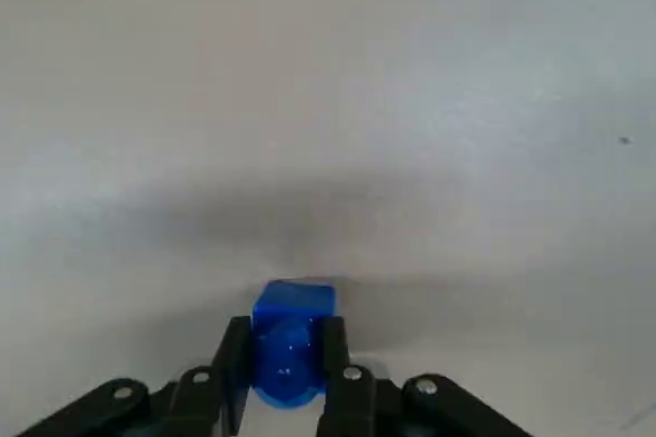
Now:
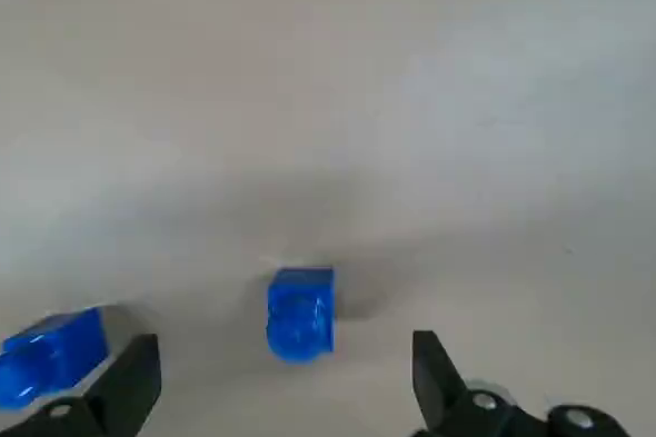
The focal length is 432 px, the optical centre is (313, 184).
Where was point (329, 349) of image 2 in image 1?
moved
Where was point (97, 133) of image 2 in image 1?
out of view
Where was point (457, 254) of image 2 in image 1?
[269, 197]
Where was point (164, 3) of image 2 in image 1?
out of view
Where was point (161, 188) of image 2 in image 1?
out of view
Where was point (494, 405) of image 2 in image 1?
on the gripper
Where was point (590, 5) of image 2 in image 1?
out of view
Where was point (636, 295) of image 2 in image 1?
[493, 262]
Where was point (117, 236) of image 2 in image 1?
out of view
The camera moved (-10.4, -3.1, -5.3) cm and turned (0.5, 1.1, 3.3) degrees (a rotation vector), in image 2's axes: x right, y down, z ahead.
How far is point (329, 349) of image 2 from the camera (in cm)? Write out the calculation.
Match in image 1: it moved, so can't triangulate
Depth ~ 21.2 cm
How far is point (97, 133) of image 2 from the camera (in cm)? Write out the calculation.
Match in image 1: out of view, so can't triangulate
Depth ~ 25.7 cm
